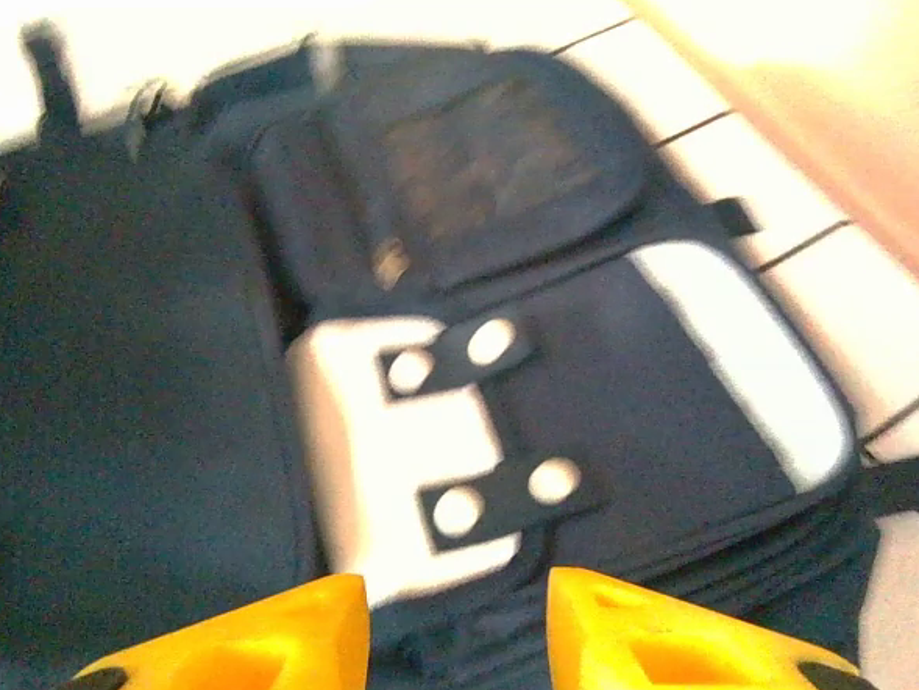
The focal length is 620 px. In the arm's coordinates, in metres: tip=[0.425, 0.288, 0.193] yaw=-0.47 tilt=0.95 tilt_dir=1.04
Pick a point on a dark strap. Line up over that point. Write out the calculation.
Dark strap: at (901, 486)
Going straight down, the gripper lands at: (426, 651)
Offset right in the picture ≈ 0.221 m
Offset up in the picture ≈ 0.072 m
Picture right, in the arm's axes = (cos(yaw), sin(yaw)) = (cos(-0.47), sin(-0.47)) = (0.892, -0.453)
Picture up, in the arm's axes = (-sin(yaw), cos(yaw)) = (0.453, 0.892)
Move = offset right * picture right + offset up * picture up = 0.221 * (0.892, -0.453) + 0.072 * (0.453, 0.892) = (0.230, -0.036) m
Target = tip + move = (0.425, 0.288) + (0.230, -0.036) = (0.655, 0.252) m
Distance to move = sqrt(0.230^2 + (-0.036)^2) = 0.233 m
Already lined up (within 0.02 m)? 0.233 >= 0.02, so no
